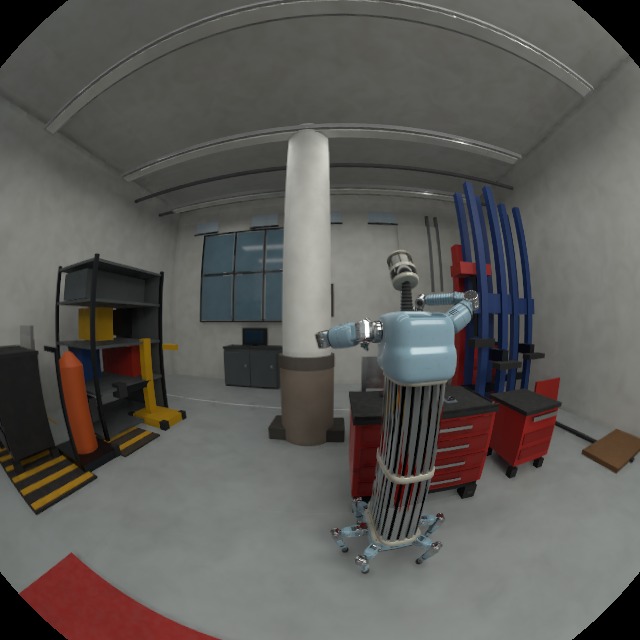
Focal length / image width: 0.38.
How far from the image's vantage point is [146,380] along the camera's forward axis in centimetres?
288.4

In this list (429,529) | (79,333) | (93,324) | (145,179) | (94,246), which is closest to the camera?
(429,529)

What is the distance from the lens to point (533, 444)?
1.464m

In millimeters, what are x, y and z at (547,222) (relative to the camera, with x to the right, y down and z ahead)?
(4075, -1746, 2796)

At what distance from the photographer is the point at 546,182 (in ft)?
8.331

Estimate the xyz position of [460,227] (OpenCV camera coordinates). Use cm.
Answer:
(201.1, -132.4, 294.7)

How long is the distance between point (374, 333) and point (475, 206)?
278.0 centimetres

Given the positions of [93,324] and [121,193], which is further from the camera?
[121,193]

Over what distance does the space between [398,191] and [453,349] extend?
15.159 feet

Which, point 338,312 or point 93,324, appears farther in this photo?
point 338,312

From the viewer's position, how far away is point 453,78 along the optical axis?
179.1 centimetres

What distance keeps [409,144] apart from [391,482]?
16.307 feet

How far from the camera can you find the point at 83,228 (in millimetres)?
2842

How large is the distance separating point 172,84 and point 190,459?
4.831m

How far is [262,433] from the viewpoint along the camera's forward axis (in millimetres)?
2992

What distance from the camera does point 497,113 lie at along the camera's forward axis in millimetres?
2147

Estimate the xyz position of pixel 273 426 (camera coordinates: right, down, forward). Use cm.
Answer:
(-58.5, 134.1, 285.7)

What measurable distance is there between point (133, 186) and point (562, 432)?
9155 millimetres

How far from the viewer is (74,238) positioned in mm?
2670

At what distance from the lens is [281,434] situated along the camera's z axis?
281.8 cm

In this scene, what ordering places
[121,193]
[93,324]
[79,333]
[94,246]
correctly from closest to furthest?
[93,324]
[79,333]
[94,246]
[121,193]

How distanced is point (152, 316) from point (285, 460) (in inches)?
116.32
